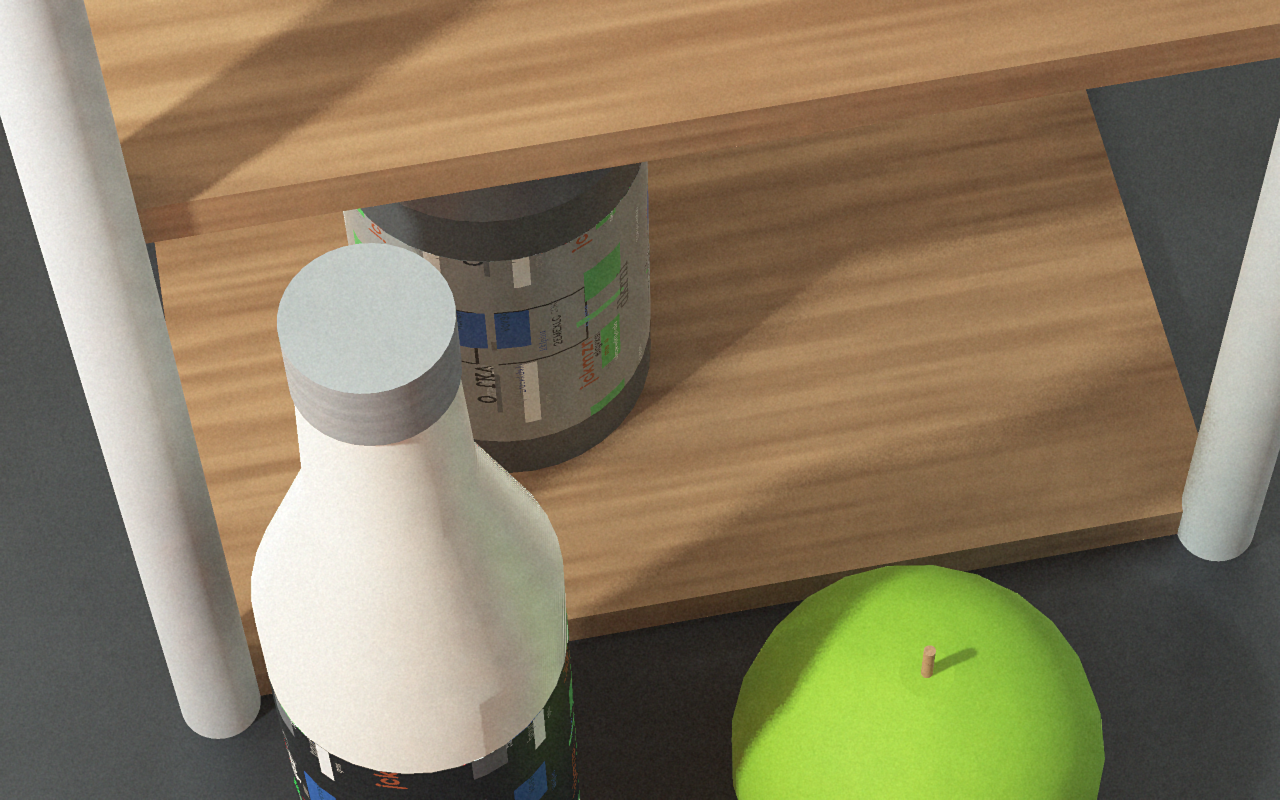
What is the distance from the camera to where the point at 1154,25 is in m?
0.617

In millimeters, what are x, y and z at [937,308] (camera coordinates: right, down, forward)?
(73, -23, 810)

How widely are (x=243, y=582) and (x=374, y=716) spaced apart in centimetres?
16.7

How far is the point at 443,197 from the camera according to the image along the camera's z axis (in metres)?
0.695

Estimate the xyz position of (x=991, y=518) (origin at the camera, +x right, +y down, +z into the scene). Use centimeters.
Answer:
(8.3, 2.8, 77.9)

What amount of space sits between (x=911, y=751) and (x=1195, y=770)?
4.15 inches

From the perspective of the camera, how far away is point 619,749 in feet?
2.496

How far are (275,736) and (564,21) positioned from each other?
0.220m

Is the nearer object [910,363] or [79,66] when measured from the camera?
[79,66]

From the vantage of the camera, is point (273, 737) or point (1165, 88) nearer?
point (273, 737)

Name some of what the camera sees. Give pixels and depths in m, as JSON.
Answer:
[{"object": "bottle", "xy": [406, 560], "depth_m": 0.588}]

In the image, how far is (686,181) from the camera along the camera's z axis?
83.1cm

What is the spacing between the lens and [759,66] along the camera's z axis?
2.012ft

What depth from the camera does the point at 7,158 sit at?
0.851 meters

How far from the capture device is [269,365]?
0.804 metres

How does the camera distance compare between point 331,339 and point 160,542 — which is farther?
point 160,542

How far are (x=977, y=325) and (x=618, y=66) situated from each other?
0.711 feet

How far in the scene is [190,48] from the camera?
61.7 centimetres
